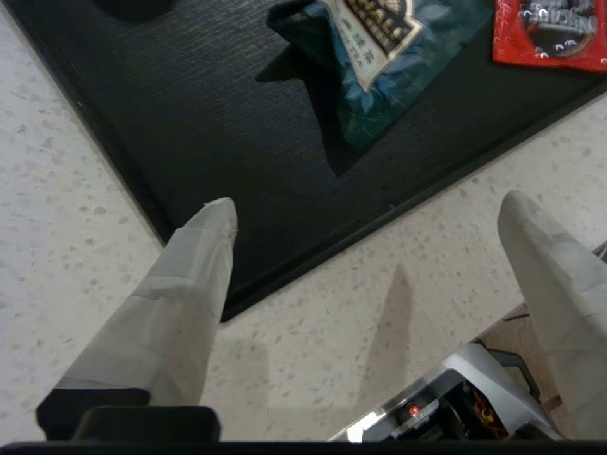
**Is distance camera to pixel x=141, y=65 smaller than 30 centimetres?**
yes

**Could you estimate how far pixel x=332, y=163 is from the camera?**
18.7 centimetres

**Does pixel x=303, y=237 lie beyond 29 centimetres of the camera?**
no

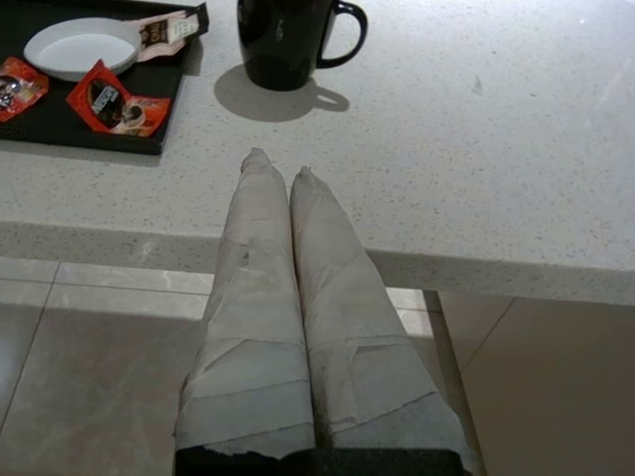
**Is distance camera to pixel x=459, y=361 smaller than 200 centimetres?**
yes

**Could you estimate how far pixel x=172, y=10 is from the camera?**
54.5 centimetres

**Does pixel x=139, y=374 lie beyond 200 centimetres of the camera?**
no

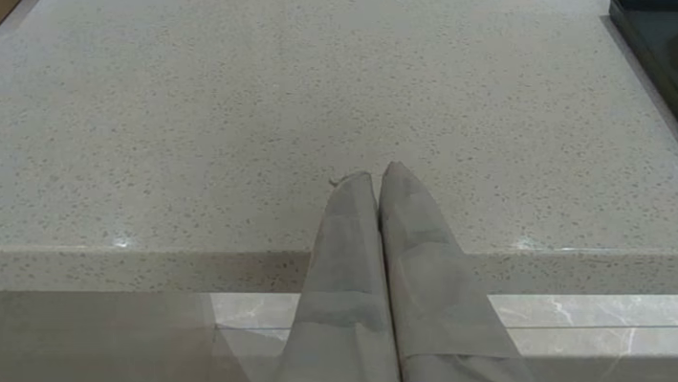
**Is distance camera to pixel x=98, y=128 smaller than 67 centimetres?**
yes

**Could you estimate how far pixel x=364, y=68 is from the camera?**
54.6 centimetres

**Does pixel x=278, y=247 lie beyond 53 centimetres of the camera?**
no

